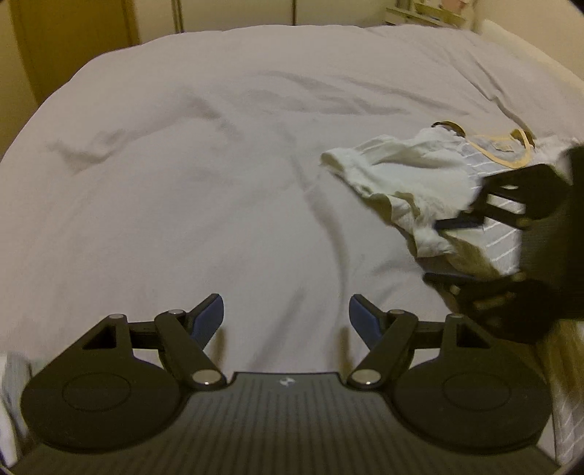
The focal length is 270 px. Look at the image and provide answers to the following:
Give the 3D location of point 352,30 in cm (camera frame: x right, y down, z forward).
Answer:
(21.9, -71.6, 69.5)

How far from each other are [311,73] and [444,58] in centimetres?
53.1

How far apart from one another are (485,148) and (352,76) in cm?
25.7

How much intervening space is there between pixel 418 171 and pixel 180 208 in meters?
0.255

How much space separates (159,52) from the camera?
523mm

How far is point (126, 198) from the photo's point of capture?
0.236 meters

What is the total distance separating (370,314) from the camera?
0.112 m

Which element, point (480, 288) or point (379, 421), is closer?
point (379, 421)

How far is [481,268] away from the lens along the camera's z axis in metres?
0.200

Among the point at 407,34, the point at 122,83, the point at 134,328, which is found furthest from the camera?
the point at 407,34

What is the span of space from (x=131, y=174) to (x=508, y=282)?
0.362m

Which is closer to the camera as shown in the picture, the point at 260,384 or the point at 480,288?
the point at 260,384

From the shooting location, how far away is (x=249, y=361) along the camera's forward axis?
6.40 inches

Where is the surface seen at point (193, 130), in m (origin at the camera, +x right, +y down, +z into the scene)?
(-0.111, -0.135, 0.292)

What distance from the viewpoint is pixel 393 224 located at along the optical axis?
0.235 metres

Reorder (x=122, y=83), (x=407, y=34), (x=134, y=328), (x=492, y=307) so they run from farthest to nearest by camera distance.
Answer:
(x=407, y=34) > (x=122, y=83) > (x=492, y=307) > (x=134, y=328)

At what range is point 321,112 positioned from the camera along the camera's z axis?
33.8cm

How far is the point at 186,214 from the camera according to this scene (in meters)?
0.230

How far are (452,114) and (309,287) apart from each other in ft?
1.395

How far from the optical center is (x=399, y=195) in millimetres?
251

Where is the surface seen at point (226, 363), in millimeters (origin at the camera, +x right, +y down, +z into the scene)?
(-39, 77, 162)

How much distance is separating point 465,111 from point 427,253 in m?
0.386

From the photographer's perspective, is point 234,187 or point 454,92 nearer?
point 234,187
